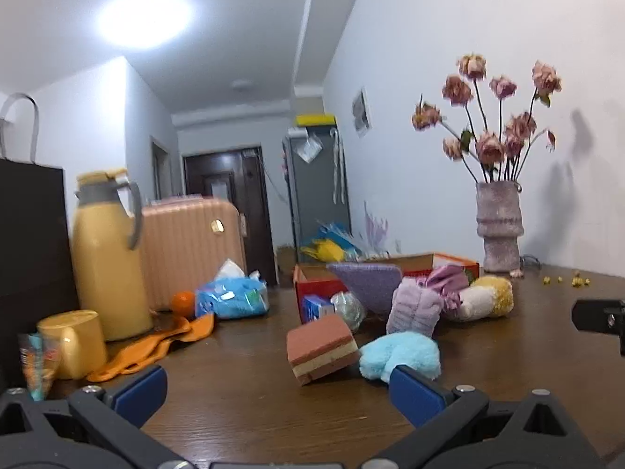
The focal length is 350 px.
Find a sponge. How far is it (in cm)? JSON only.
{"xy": [321, 353], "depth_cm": 34.1}
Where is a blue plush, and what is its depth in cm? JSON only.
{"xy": [400, 355], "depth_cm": 31.3}
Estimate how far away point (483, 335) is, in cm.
40.0
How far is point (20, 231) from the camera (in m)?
0.402
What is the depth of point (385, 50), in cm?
171.5
